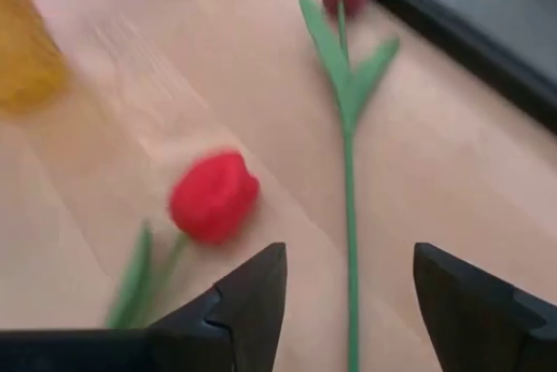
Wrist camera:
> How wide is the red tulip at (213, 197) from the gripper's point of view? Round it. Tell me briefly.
Maybe 4cm.
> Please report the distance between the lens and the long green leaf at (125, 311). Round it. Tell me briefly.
About 14cm.
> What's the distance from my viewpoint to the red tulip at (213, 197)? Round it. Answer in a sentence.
The camera is 15cm from the red tulip at (213, 197).
